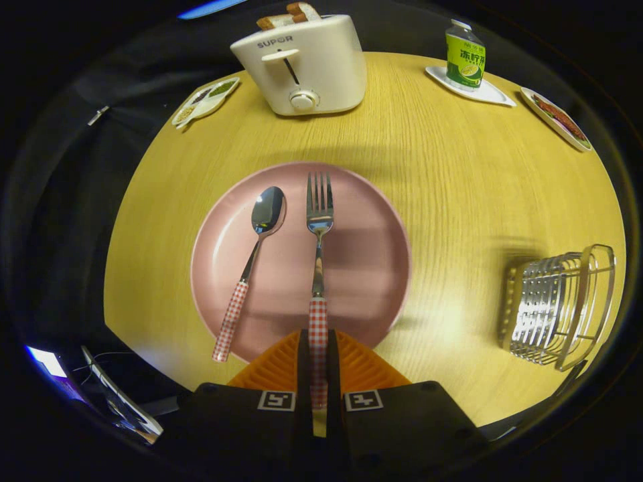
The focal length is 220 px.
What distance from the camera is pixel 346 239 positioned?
0.614 feet

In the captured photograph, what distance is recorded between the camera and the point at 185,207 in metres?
0.257

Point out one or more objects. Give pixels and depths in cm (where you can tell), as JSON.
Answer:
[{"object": "big round table", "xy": [437, 174], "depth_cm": 18.8}, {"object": "green bottle", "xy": [465, 57]}, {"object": "white toaster", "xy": [305, 63]}, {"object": "spoon", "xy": [236, 302], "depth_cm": 17.6}, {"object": "fork", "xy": [319, 241], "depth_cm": 18.5}, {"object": "pink plate", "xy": [369, 248], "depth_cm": 18.0}]

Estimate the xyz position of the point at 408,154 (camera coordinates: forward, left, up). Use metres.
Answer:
(0.201, -0.090, 0.104)

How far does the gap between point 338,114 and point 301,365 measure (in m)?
0.305

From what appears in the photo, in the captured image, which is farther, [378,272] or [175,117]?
[175,117]

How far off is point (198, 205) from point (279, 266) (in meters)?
0.155

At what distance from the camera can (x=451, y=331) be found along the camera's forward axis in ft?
0.486

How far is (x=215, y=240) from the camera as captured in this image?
8.27 inches

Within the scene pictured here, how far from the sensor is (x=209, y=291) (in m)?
0.197

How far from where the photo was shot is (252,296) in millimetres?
196

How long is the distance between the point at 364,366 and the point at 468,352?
0.124 metres

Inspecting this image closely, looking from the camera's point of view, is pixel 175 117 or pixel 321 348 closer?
pixel 321 348

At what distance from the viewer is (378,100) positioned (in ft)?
0.783

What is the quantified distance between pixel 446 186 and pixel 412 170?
0.125 feet

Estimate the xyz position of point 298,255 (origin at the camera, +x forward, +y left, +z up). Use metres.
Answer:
(0.195, 0.021, -0.015)

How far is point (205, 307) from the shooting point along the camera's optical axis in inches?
7.32

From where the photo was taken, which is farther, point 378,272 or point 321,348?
point 378,272
